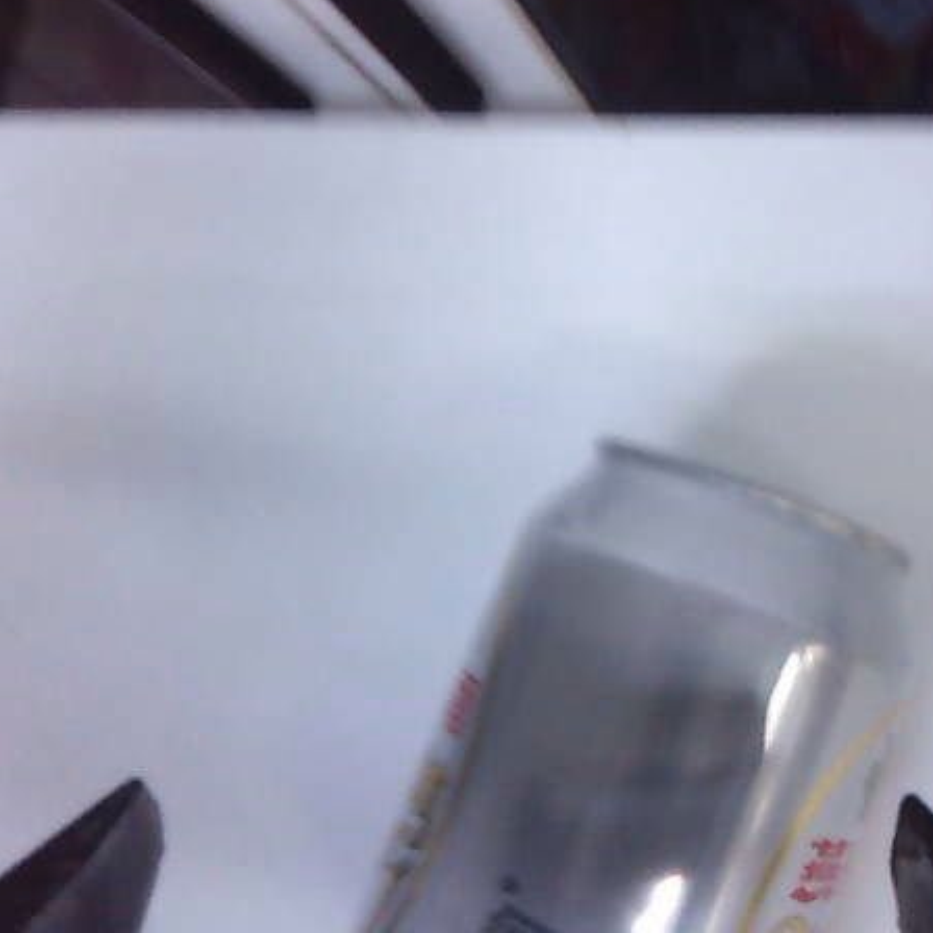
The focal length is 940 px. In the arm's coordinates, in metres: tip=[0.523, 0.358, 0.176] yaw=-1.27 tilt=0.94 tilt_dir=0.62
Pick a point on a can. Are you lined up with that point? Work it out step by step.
Can: at (661, 744)
Spot straight below the gripper: (625, 790)
Error right in the picture ~ 0.005 m
Error up in the picture ~ 0.005 m
Picture right, in the arm's axes = (cos(yaw), sin(yaw)) = (cos(-1.27), sin(-1.27)) = (0.296, -0.955)
Picture up, in the arm's axes = (-sin(yaw), cos(yaw)) = (0.955, 0.296)
Move = error right * picture right + error up * picture up = 0.005 * (0.296, -0.955) + 0.005 * (0.955, 0.296) = (0.006, -0.003) m
Goal = tip + move = (0.523, 0.358) + (0.006, -0.003) = (0.529, 0.355) m
Length of the move = sqrt(0.006**2 + (-0.003)**2) = 0.007 m
Lined up (within 0.02 m)? 0.007 < 0.02, so yes
